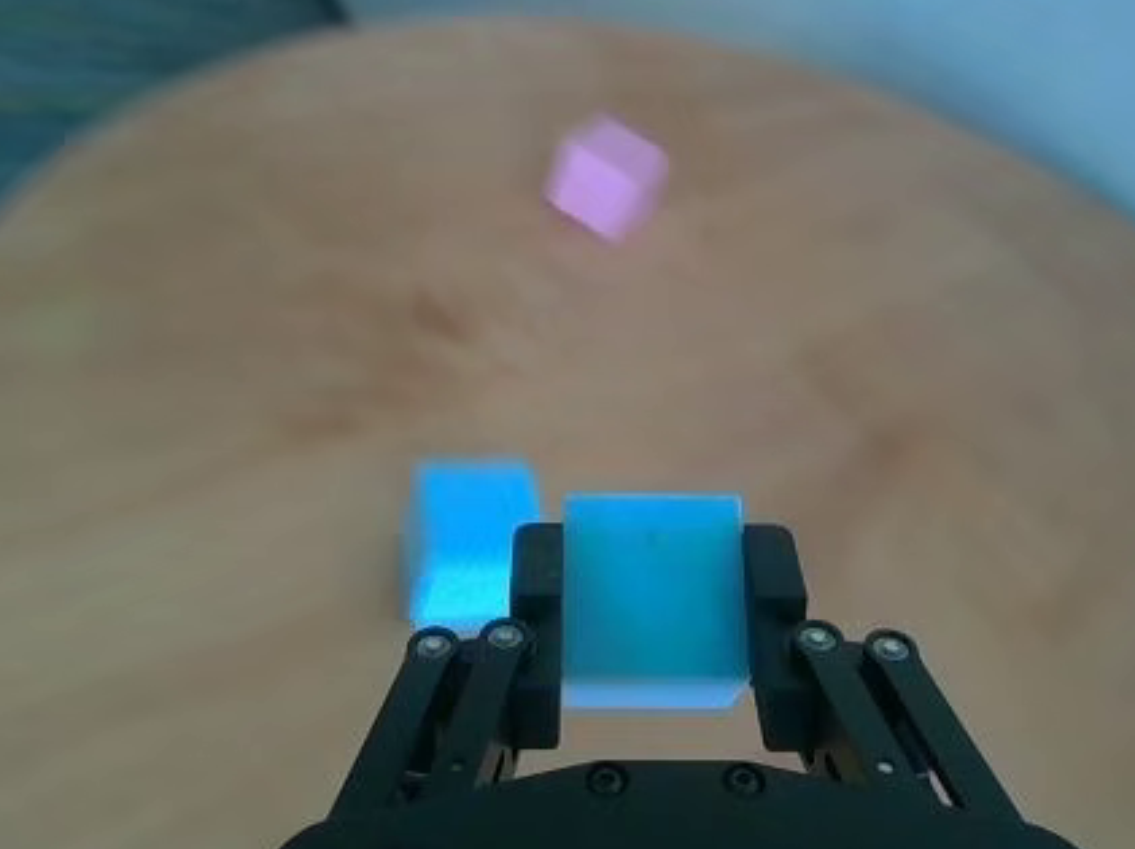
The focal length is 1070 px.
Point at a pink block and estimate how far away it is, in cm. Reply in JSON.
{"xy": [610, 173], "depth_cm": 40.4}
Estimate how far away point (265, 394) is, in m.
0.317
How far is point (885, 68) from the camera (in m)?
0.743
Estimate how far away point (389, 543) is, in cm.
29.1
